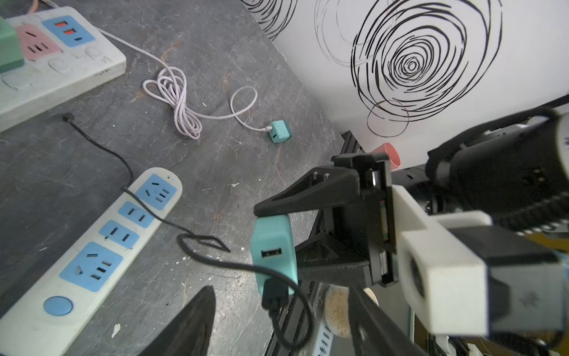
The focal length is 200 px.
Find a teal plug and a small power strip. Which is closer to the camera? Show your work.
Teal plug: pixel (281, 132), depth ≈ 43.9 cm
Small power strip: pixel (50, 313), depth ≈ 16.9 cm
Comparison: 16.9 < 43.9
Closer to the camera: small power strip
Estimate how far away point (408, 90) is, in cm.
56.4
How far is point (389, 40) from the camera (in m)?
0.515
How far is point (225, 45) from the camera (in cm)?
45.2
